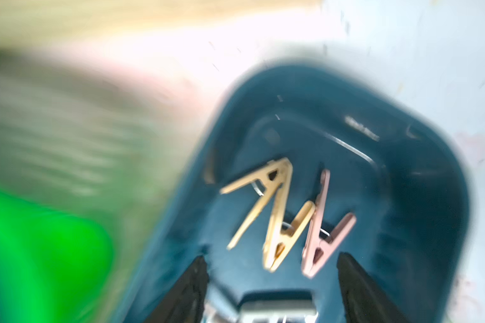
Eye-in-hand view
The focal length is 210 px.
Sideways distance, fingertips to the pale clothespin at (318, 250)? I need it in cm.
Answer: Should be 4.1 cm right.
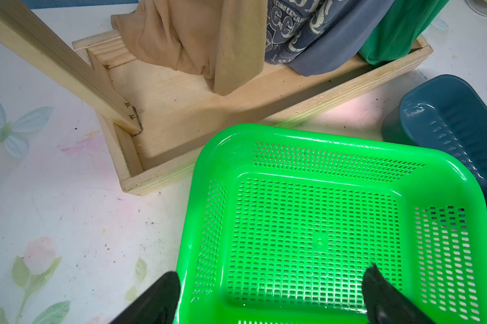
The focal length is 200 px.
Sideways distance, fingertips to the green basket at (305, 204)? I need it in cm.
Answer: Should be 5.9 cm right.
